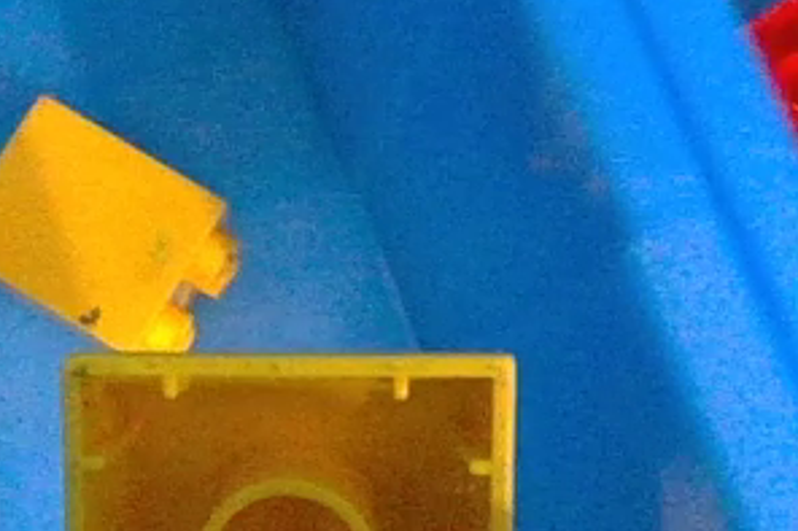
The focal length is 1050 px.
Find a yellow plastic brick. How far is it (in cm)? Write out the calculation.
Position in the image: (79, 222)
Edges: (54, 314), (148, 157)
Size in pixels = sqrt((148 - 54)**2 + (314 - 157)**2) = 183 px
Physical size ~ 3.2 cm
Depth = focal length * physical size / size in pixels = 1050 * 3.2 / 183 = 18.4 cm
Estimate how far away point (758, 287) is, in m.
0.102
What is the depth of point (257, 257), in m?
0.211
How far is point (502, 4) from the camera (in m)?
0.115
